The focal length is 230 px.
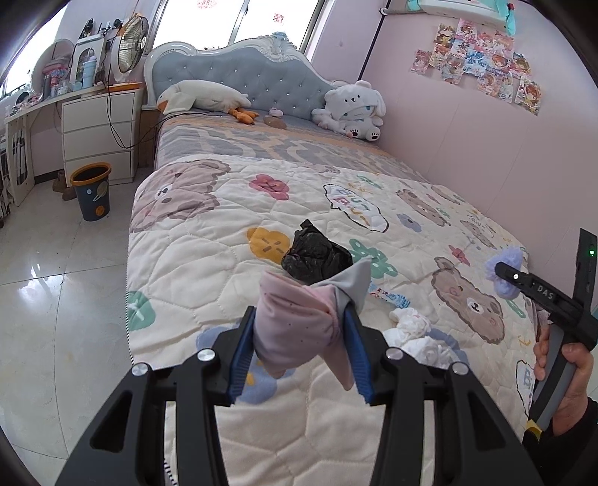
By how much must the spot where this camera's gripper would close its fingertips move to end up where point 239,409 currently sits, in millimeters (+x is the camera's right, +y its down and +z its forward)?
(-43, 77, 4)

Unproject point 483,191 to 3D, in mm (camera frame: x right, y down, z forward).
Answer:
(1353, -460, 1236)

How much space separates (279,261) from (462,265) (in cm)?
48.2

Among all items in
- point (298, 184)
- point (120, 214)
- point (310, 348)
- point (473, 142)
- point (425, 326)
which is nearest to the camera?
point (310, 348)

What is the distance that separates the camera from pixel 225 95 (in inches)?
47.41

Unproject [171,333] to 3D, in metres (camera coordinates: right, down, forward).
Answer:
(-0.112, 0.069, 0.171)

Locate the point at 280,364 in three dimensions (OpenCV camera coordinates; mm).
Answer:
(-9, 51, 99)

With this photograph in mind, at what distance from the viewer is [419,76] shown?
54.57 inches

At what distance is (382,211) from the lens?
1.786 feet

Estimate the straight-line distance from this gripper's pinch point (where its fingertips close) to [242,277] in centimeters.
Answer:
11.7

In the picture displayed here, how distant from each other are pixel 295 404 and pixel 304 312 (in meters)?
0.10

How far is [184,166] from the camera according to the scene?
0.40 m

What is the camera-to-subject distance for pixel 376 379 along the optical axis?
0.07 meters

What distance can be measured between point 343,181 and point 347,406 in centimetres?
59.6

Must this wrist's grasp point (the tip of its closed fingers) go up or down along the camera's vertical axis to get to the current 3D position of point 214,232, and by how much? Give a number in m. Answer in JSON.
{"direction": "up", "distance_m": 0.063}

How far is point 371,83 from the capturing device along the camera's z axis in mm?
1852

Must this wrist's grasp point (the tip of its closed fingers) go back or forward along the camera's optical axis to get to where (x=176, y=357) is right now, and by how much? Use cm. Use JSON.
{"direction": "forward", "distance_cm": 2.5}

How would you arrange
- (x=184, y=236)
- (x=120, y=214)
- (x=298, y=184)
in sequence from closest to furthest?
(x=184, y=236) → (x=298, y=184) → (x=120, y=214)

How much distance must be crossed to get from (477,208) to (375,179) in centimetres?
116.3

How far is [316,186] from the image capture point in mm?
514

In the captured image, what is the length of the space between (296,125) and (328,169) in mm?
1060

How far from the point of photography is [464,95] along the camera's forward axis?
112.5 cm

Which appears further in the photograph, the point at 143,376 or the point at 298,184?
the point at 298,184

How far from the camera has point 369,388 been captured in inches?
2.51

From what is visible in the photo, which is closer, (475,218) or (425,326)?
(425,326)

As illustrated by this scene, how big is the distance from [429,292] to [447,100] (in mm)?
1904

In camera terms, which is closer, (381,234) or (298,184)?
(381,234)
